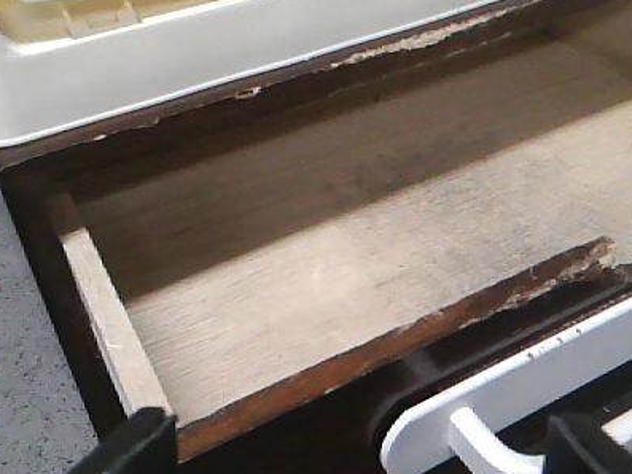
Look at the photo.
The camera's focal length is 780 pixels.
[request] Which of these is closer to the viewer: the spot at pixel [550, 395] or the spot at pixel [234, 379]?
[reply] spot at pixel [550, 395]
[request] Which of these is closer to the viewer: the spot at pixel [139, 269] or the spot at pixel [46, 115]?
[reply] spot at pixel [46, 115]
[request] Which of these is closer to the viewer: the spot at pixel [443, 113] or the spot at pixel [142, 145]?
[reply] spot at pixel [142, 145]
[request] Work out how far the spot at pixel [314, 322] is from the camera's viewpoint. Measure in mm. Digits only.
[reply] 301
